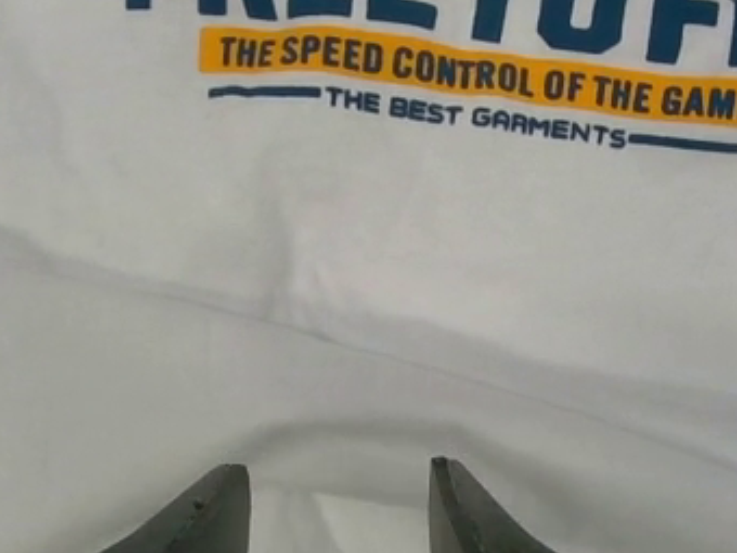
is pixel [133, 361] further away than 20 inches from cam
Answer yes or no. No
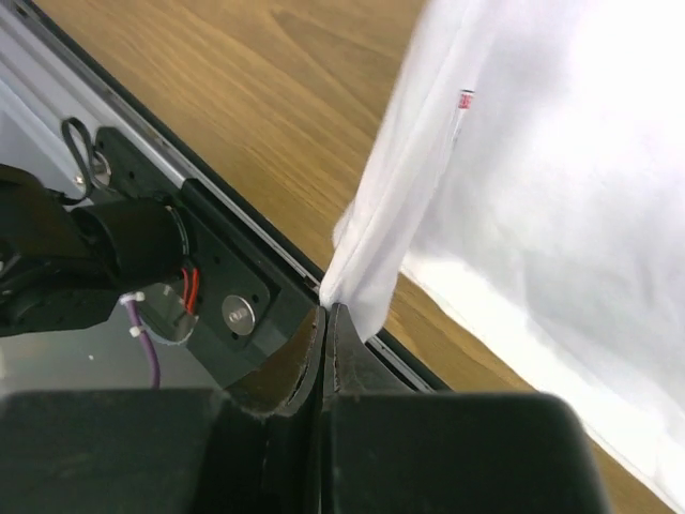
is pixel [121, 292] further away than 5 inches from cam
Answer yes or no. Yes
